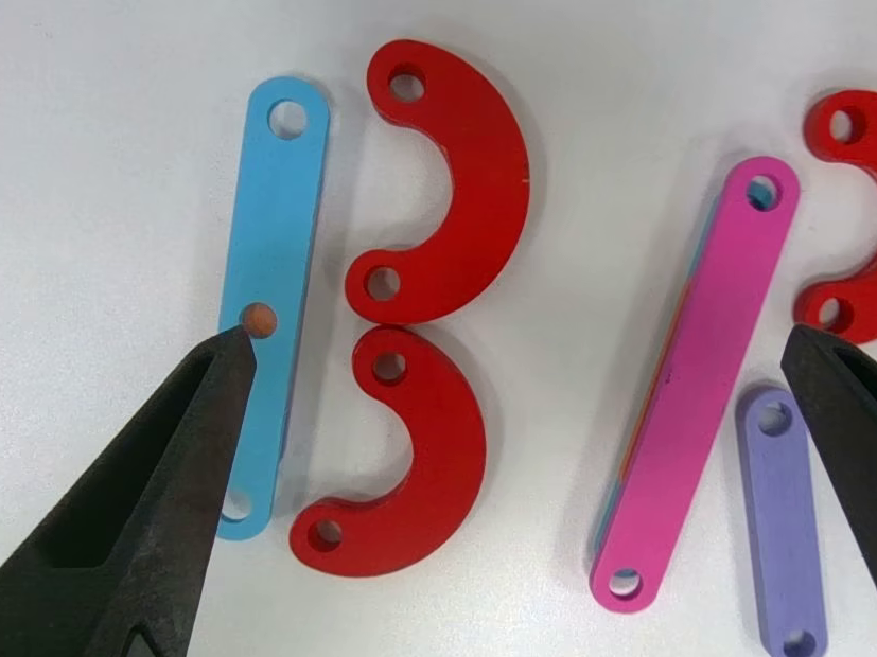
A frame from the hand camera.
how long the long pink strip at (698, 387) in real life
(A) 24 cm
(B) 13 cm
(C) 7 cm
(B)
Determine the physical width of the long pink strip at (698, 387).
(A) 1 cm
(B) 2 cm
(B)
What is the distance between the short purple strip at (782, 525) and the light-blue strip at (267, 307), measured point to point?
(A) 16 cm
(B) 28 cm
(C) 5 cm
(D) 9 cm
(A)
